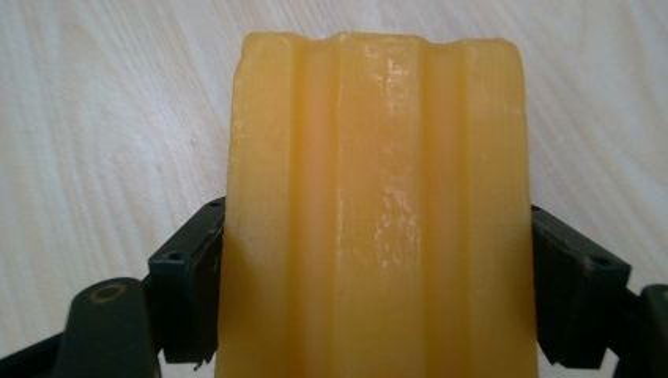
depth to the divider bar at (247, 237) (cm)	not found
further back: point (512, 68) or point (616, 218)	point (616, 218)
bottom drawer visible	no
